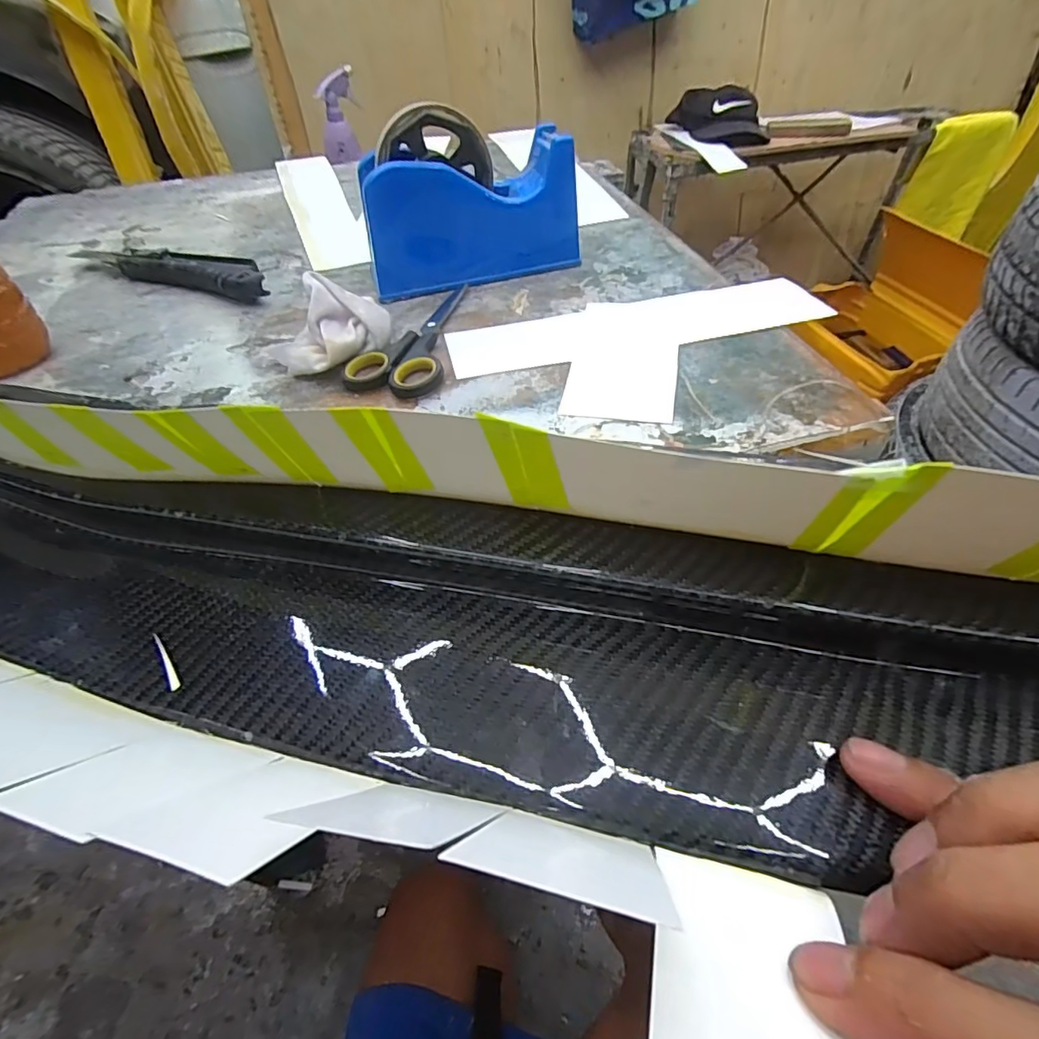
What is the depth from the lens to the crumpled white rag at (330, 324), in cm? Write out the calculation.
Edge pixels: (301, 277), (391, 320)
Real size parallel to the image plane ≈ 6.2 cm
Size in the image = √((391 − 301)² + (320 − 277)²) = 100 px
Focal length ≈ 530 px
Depth = focal length × real size ÷ size in the image = 530 × 6.2 ÷ 100 = 32.9 cm
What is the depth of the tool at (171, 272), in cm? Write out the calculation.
Edge pixels: (72, 253), (264, 285)
Real size parallel to the image plane ≈ 15.8 cm
Size in the image = √((264 − 72)² + (285 − 253)²) = 195 px
Depth = focal length × real size ÷ size in the image = 530 × 15.8 ÷ 195 = 42.9 cm
